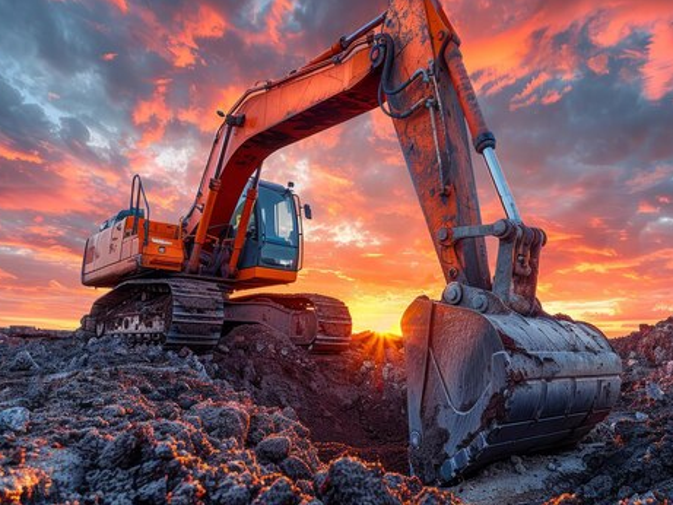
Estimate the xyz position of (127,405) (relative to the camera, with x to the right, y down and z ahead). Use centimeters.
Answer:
(-132, 96, 336)

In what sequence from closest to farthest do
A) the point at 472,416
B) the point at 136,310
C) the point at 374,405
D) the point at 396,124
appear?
the point at 472,416
the point at 396,124
the point at 374,405
the point at 136,310

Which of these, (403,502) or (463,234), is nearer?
(403,502)

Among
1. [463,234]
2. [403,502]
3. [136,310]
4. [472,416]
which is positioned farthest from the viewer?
[136,310]

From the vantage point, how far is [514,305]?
13.4 ft

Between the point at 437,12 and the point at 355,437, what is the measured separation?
463cm

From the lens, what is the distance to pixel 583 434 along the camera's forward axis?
4.39 meters

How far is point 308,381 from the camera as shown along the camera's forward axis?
770cm

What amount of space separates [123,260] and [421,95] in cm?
654

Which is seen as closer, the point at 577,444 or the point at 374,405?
the point at 577,444

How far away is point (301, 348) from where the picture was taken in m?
8.89

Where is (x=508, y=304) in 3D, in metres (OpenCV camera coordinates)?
(1.33, 0.40, 4.05)

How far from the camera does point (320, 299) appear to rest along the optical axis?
30.2 ft

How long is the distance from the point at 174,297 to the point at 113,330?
3.08m

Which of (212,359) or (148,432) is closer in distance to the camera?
(148,432)

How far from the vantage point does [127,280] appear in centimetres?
950

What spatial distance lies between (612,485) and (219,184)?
7.00 m

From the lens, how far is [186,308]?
7826 mm

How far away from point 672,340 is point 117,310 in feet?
38.2

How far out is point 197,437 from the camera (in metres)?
2.63

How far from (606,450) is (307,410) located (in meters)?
3.60

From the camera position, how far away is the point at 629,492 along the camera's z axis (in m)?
2.82

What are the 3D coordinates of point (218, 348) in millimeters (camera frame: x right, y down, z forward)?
(-1886, 1523, 8445)
